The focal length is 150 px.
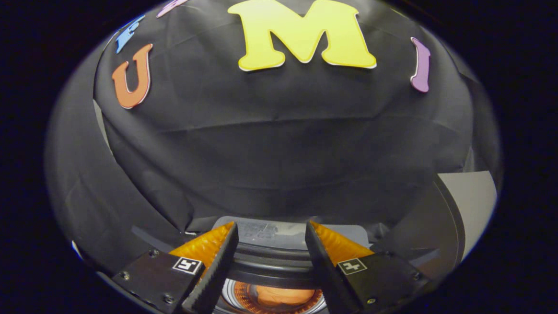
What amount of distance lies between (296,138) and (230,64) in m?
0.32

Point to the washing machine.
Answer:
[271, 271]

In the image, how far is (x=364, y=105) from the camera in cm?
38.1

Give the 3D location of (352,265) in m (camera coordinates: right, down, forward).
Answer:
(0.044, 0.071, 0.059)

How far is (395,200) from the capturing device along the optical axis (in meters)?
0.65

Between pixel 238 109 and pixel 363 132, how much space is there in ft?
1.29

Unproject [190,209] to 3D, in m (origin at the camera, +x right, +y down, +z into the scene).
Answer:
(-0.579, 0.386, 0.836)

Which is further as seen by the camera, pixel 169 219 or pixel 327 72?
pixel 169 219

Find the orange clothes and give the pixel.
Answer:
[284,295]

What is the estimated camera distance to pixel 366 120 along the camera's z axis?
413mm

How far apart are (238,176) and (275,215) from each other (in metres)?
0.37

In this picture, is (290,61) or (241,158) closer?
(290,61)

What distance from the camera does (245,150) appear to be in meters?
0.52

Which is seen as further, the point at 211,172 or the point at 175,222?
the point at 175,222

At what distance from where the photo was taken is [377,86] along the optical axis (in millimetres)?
332

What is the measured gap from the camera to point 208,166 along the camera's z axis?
58.4cm

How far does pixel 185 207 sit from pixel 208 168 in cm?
49.4

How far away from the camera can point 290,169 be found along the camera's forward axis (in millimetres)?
564

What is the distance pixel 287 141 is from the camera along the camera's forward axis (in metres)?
0.48
